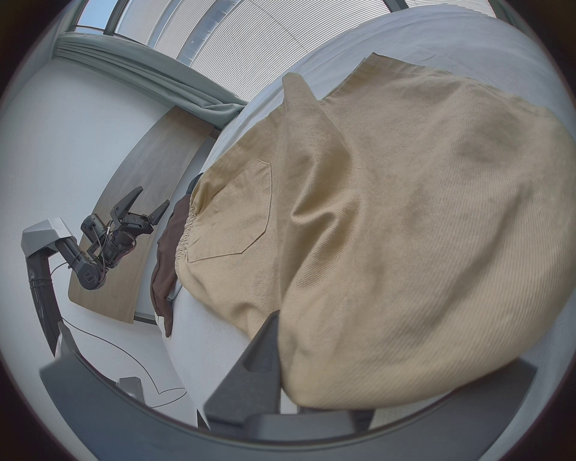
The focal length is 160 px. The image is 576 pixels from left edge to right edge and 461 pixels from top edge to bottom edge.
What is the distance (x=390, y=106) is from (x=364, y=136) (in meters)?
0.044

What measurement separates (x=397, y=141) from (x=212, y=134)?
55.82 inches

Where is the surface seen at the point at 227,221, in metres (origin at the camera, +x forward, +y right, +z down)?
(0.192, -0.077, -0.012)

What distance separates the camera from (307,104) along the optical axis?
10.2 centimetres

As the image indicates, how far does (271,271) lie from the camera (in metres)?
0.130

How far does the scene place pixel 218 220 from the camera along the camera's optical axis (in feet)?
0.707

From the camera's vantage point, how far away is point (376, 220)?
10.0cm

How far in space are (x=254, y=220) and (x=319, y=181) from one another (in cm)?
8.8

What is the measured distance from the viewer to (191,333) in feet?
0.681

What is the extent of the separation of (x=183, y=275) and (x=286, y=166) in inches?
8.20

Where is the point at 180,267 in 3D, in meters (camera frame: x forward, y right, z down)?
(0.201, -0.159, 0.055)

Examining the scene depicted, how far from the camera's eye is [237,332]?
134 mm

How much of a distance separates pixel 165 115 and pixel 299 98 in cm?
136.8

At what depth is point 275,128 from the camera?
0.161 m

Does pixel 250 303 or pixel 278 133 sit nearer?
pixel 250 303

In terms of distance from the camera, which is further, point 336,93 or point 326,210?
point 336,93

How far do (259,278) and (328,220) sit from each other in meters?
0.080

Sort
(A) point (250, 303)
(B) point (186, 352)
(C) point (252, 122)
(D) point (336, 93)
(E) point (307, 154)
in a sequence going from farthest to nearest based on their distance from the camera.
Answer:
(C) point (252, 122) > (B) point (186, 352) > (D) point (336, 93) > (A) point (250, 303) > (E) point (307, 154)

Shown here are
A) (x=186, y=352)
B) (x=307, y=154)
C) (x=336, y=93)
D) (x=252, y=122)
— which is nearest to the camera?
(x=307, y=154)

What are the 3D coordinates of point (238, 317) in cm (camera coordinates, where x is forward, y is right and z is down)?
(12.2, -4.3, 7.6)

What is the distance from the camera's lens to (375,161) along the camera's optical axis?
0.097 meters

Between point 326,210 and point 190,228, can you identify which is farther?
point 190,228

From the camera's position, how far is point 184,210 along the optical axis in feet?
1.381
